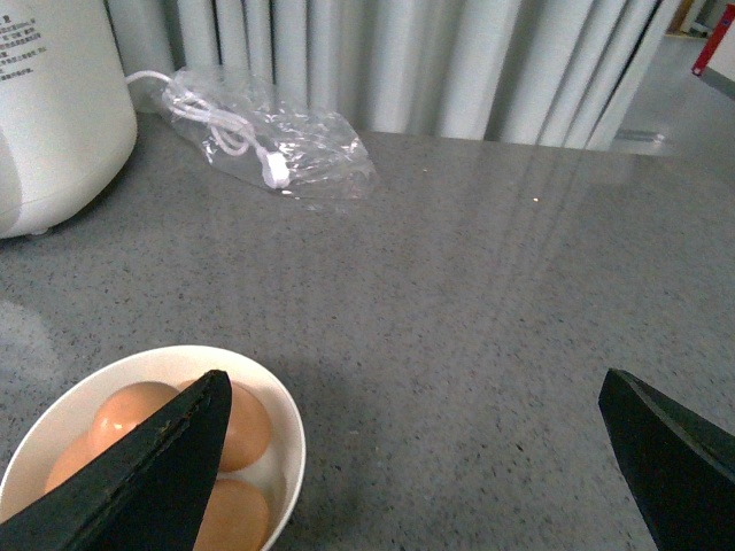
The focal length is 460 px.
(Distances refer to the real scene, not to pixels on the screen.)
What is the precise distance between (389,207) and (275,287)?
15.3 centimetres

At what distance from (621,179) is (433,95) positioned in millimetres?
244

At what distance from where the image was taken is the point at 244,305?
0.322 metres

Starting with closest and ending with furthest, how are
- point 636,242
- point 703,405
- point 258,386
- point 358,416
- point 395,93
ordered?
point 258,386 → point 358,416 → point 703,405 → point 636,242 → point 395,93

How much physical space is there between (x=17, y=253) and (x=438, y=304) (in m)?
0.316

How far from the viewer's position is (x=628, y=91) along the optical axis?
0.537 m

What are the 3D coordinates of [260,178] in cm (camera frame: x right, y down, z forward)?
(-10.4, -9.9, 43.9)

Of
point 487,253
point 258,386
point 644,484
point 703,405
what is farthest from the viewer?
point 487,253

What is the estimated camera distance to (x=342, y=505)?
228mm

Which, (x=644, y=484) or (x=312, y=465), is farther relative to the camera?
(x=312, y=465)

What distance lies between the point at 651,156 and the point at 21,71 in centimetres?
65.9

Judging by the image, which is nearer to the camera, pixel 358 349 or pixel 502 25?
pixel 358 349

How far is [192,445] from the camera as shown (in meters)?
0.082

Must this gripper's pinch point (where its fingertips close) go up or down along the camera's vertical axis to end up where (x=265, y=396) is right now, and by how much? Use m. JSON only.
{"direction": "down", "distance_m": 0.034}

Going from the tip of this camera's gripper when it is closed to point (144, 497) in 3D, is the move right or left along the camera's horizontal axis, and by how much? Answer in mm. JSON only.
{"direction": "left", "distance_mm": 42}

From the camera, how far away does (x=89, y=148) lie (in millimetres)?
339

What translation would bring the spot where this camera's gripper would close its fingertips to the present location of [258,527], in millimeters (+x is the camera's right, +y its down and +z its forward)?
(-52, 77, 83)

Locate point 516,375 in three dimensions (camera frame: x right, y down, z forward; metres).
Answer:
(0.097, 0.062, 0.301)

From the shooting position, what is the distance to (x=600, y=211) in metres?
0.472

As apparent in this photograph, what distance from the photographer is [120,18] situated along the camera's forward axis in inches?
17.85

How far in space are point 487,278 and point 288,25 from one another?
0.331 meters

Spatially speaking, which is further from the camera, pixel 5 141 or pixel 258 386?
pixel 5 141

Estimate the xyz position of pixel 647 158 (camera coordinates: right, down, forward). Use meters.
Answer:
(0.358, -0.157, 0.582)

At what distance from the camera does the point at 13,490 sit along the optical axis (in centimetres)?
18.0

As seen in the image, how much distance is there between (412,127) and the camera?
574 millimetres

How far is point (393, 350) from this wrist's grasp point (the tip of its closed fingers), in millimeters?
207

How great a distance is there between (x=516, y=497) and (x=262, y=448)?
13.5cm
